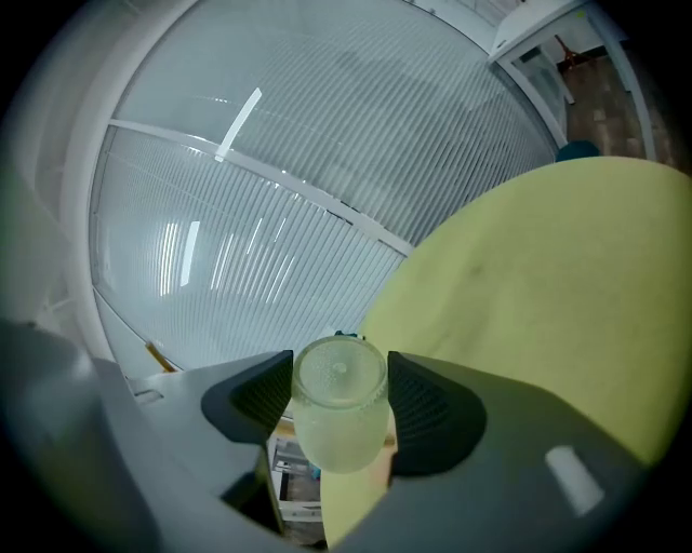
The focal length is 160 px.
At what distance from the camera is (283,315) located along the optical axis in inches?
21.57

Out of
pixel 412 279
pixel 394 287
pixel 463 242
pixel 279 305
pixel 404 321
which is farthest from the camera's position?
pixel 279 305

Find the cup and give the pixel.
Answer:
(340, 416)

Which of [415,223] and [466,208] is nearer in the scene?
[466,208]

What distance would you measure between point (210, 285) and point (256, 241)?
0.256 metres

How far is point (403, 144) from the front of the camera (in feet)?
1.261

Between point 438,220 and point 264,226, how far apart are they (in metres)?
0.539

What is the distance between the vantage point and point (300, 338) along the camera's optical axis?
0.580 m

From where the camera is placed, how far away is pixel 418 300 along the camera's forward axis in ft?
1.087

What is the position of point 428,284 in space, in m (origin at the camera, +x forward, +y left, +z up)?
(0.327, -0.178, -0.022)

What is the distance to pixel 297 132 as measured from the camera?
0.358 meters

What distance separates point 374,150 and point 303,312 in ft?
1.824

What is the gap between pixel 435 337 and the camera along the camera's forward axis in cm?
24.6

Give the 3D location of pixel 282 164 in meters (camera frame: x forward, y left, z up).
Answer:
(0.387, 0.174, 0.304)

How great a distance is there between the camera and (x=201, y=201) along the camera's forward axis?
1.304ft

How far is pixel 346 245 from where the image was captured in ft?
1.609

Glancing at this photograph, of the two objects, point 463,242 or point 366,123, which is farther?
point 366,123

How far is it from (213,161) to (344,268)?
0.542 meters
